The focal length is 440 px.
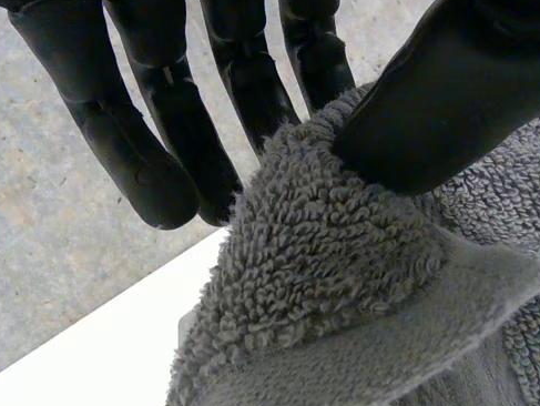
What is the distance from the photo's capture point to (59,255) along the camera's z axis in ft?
1.725

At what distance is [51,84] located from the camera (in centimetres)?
51.3

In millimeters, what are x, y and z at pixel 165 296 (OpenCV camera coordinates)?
(-114, 103, 476)

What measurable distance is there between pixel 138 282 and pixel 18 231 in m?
0.147

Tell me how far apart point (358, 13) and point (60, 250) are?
51.8 centimetres

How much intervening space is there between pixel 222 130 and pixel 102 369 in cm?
32.4

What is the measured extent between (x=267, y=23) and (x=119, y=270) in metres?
0.376

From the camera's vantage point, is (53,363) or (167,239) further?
(167,239)

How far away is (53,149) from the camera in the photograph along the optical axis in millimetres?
517

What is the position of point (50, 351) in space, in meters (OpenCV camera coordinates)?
(-0.250, 0.169, 0.495)

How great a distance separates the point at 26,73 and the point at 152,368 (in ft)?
1.176

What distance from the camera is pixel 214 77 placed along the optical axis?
57.7cm

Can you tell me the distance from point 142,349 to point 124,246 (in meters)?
0.183

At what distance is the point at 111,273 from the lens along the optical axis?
0.547m

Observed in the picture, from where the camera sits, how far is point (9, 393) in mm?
454

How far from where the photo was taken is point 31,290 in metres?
0.518

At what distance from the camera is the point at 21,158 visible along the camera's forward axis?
19.95 inches

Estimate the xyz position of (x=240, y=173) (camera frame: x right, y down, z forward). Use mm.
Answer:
(-40, -39, 597)

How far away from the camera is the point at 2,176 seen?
0.501m
